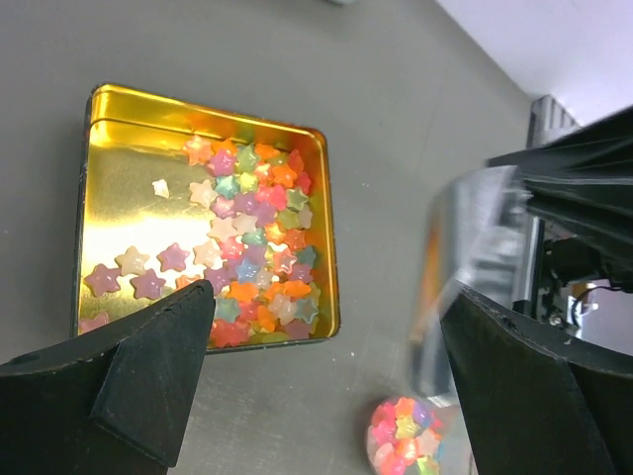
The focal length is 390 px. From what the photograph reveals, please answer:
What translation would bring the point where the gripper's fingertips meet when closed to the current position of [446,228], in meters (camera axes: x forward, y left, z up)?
(0.007, -0.050, 0.023)

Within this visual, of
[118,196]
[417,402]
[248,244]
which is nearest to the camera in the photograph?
[118,196]

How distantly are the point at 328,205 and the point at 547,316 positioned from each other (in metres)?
0.371

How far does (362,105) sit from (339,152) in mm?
73

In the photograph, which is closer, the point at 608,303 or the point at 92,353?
the point at 92,353

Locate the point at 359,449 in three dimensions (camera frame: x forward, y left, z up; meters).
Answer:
(0.334, -0.033, -0.184)

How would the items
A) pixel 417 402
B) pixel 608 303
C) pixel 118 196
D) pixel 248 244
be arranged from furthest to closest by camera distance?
pixel 608 303 > pixel 417 402 > pixel 248 244 > pixel 118 196

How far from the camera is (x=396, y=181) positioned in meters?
0.429

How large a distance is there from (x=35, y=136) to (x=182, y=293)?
0.218m

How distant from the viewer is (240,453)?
0.283 m

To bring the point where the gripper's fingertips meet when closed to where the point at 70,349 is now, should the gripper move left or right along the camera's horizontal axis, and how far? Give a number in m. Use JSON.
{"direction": "left", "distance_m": 0.054}

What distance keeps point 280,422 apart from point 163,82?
0.289m

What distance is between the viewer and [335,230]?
1.220ft

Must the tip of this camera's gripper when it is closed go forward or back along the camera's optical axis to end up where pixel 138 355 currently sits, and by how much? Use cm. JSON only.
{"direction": "back", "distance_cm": 5.8}

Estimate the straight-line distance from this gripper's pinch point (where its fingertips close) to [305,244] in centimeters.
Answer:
18.6

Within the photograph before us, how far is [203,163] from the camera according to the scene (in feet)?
1.009

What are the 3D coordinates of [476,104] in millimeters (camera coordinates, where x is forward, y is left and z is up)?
(548, -221, 191)

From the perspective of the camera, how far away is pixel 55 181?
0.851ft

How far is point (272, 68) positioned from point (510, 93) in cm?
42.5

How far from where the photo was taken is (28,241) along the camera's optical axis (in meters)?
0.244

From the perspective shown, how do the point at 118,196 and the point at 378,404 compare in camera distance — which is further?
the point at 378,404

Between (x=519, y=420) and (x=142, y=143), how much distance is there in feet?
0.960

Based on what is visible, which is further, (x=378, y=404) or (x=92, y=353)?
(x=378, y=404)

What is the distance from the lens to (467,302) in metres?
0.118

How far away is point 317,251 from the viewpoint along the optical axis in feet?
1.063

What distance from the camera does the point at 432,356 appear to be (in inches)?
5.61

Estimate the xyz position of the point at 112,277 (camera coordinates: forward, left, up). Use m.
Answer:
(0.258, 0.140, -0.026)
